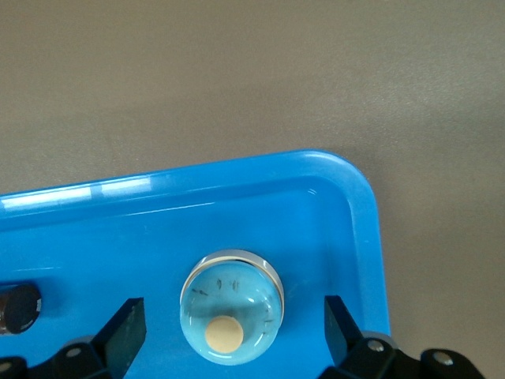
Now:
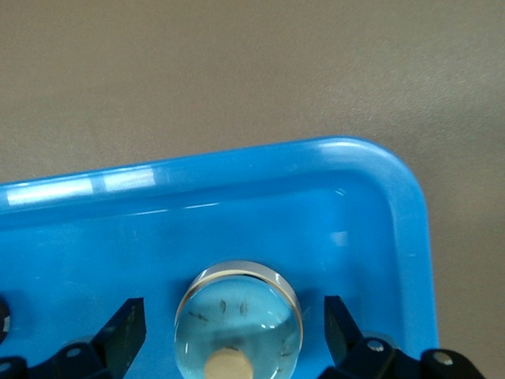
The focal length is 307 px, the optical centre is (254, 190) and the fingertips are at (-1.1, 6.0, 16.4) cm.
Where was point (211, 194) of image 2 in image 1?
[206, 196]
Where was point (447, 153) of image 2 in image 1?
[399, 160]
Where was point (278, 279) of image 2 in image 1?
[265, 265]
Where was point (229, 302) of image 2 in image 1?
[224, 280]
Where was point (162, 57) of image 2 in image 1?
[166, 82]
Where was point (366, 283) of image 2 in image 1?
[334, 264]
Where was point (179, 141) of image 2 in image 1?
[181, 152]
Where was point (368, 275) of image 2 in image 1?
[335, 258]
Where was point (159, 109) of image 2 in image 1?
[165, 125]
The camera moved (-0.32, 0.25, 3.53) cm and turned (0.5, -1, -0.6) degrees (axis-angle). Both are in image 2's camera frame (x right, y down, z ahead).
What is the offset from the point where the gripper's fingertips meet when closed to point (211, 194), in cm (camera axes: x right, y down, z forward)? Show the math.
Match in image 1: (206, 196)
Lens distortion: small
Without the rotation = (206, 196) rotated by (-0.5, 1, 0.6) degrees = (211, 198)
Disparity in y = 198 - 194 = 4 px, too small to triangulate
Estimated depth ≈ 14.7 cm
Right of the camera = (x - centre x) · depth / focal length = (211 - 254) · 14.7 / 307 = -2.1 cm
Down from the camera = (y - centre y) · depth / focal length = (194 - 190) · 14.7 / 307 = 0.2 cm
Offset = (right, down, depth) - fingertips = (-2.1, 0.2, 14.7) - (-1.1, 6.0, 16.4) = (-1.0, -5.8, -1.7) cm
Between the fingers? no
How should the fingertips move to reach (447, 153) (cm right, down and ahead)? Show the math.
Match in image 1: (399, 160)
Lens distortion: small
Without the rotation = (399, 160) rotated by (-0.5, 1, 0.6) degrees = (406, 164)
Disparity in x = 406 - 447 = -41 px
Pixels from centre = 406 - 254 = 152 px
Depth = (focal length · move right - pixels from centre · move ahead) / disparity = (307 · (-0.32) - 152 · 3.53) / (-41) = (-98.24 - 536.56) / (-41) = -634.8 / (-41) = 15.5 cm
Right of the camera ≈ 9.9 cm
Down from the camera ≈ -1.9 cm
Offset = (right, down, depth) - fingertips = (9.9, -1.9, 15.5) - (-1.1, 6.0, 16.4) = (11.0, -7.9, -0.9) cm
Between the fingers? no
